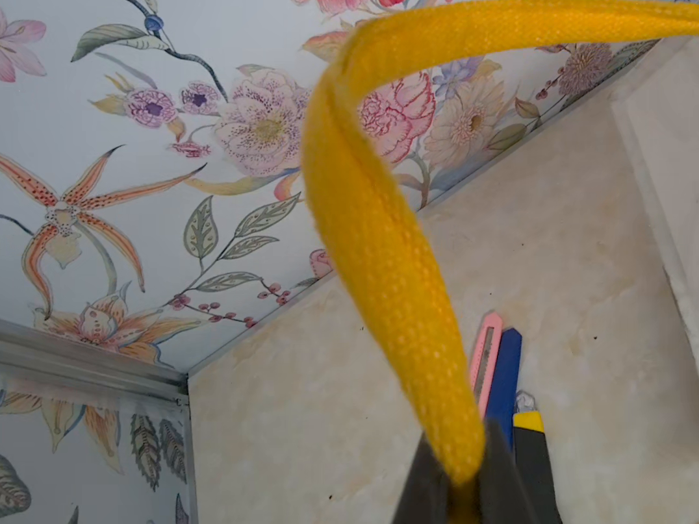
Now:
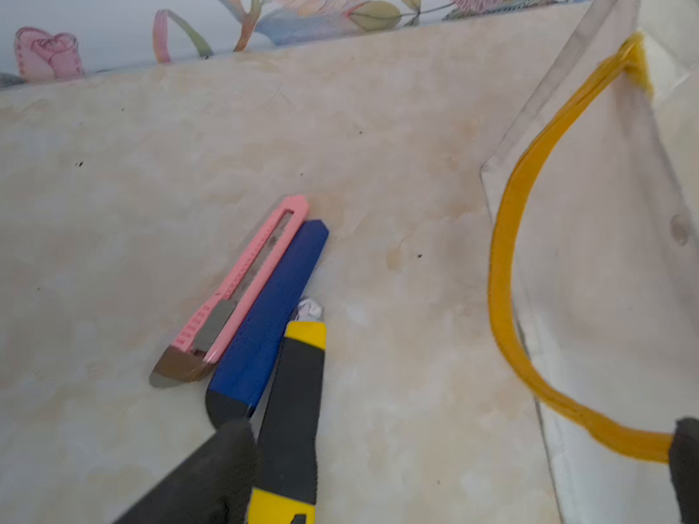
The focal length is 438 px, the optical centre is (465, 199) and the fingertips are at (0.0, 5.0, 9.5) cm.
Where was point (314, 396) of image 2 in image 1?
[546, 468]
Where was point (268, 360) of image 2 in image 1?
[508, 445]
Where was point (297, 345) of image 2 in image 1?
[524, 431]
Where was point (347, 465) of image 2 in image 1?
[584, 519]
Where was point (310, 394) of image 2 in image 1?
[543, 467]
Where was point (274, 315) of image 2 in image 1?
[503, 409]
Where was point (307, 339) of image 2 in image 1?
[529, 426]
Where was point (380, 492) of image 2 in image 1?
out of view
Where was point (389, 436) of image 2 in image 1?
[610, 493]
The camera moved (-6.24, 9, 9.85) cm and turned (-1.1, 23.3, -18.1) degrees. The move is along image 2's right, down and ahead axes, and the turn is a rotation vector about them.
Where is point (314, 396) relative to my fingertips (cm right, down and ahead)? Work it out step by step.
Same point in image 1: (546, 468)
Lens distortion: small, but non-square pixels can throw off triangulation
Depth ≈ 29.8 cm
Right of the camera ≈ -10.2 cm
Down from the camera ≈ 12.6 cm
From the fingertips = (right, down, depth) - fingertips = (-10.2, 12.6, 29.8) - (0.0, 5.0, 9.5) = (-10.2, 7.6, 20.3) cm
Between the fingers? no
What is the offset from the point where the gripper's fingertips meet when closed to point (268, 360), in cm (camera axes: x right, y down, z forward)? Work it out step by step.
Same point in image 1: (508, 445)
Lens distortion: small, but non-square pixels can throw off triangulation
Depth ≈ 30.6 cm
Right of the camera ≈ -13.7 cm
Down from the camera ≈ 10.5 cm
From the fingertips = (right, down, depth) - fingertips = (-13.7, 10.5, 30.6) - (0.0, 5.0, 9.5) = (-13.7, 5.5, 21.1) cm
Between the fingers? no
